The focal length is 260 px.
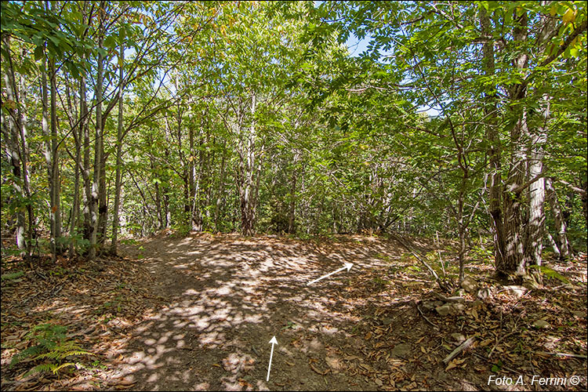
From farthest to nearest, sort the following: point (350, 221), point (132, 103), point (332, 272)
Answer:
1. point (350, 221)
2. point (132, 103)
3. point (332, 272)

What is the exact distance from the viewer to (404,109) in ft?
14.7

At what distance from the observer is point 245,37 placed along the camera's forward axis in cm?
878

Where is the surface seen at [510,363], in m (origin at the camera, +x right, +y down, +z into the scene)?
(2.39, 1.85, 2.86)

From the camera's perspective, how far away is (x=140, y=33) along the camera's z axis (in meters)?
4.88

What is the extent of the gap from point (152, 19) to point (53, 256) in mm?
5373

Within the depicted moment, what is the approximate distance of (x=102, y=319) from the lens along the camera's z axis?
375 centimetres

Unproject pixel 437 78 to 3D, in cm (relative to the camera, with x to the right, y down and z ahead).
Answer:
(208, -171, 375)

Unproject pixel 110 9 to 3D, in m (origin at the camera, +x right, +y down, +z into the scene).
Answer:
(-3.74, -3.82, 5.29)

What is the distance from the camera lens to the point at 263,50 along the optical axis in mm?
9445

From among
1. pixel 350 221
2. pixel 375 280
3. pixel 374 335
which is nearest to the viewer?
pixel 374 335

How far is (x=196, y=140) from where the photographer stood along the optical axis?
12250 millimetres

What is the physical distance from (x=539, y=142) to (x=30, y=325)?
7.15 meters

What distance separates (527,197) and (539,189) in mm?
201

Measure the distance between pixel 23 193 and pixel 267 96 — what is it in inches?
353

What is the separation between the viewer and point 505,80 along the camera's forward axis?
3053 millimetres

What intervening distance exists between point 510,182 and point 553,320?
2126 mm

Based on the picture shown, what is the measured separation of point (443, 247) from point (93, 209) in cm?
1188

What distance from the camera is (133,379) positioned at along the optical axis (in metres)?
2.79

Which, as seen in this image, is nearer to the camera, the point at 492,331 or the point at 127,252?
the point at 492,331

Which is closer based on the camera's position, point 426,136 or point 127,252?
point 426,136

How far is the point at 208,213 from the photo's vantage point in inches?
642

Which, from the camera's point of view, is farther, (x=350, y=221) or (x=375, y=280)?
(x=350, y=221)
